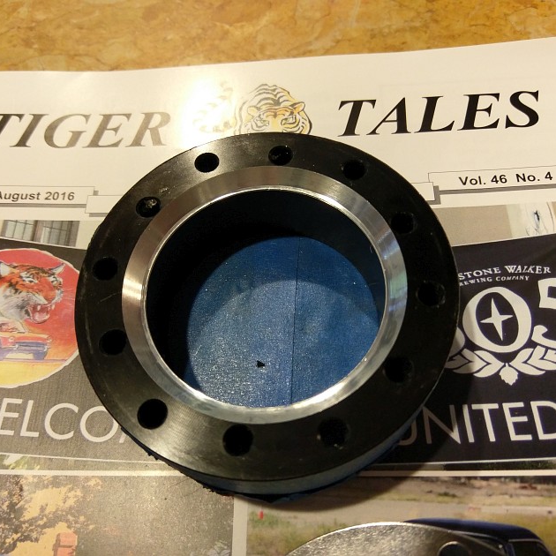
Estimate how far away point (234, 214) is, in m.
0.123
